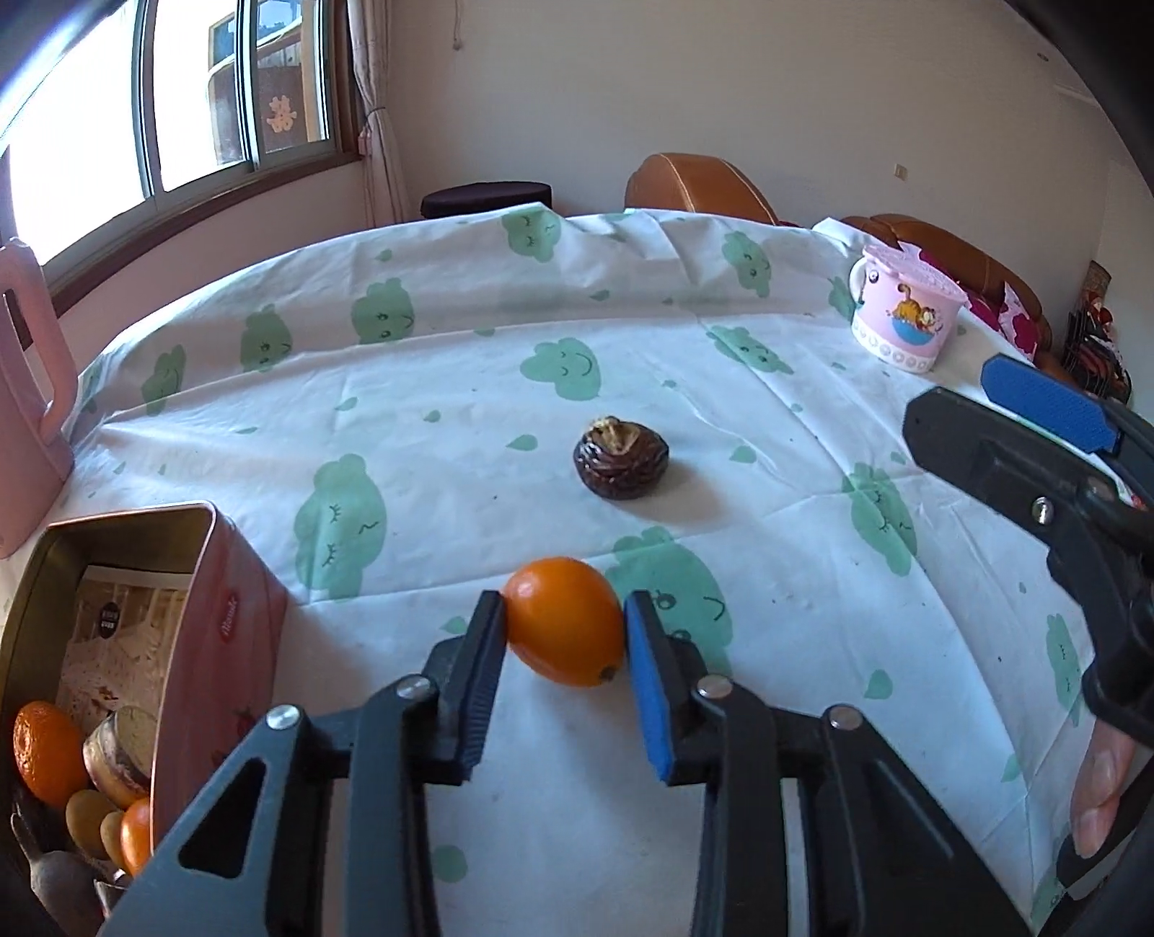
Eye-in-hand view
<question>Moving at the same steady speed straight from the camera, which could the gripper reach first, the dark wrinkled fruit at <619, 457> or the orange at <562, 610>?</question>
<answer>the orange</answer>
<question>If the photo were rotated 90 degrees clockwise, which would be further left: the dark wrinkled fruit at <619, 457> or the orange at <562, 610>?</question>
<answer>the orange</answer>
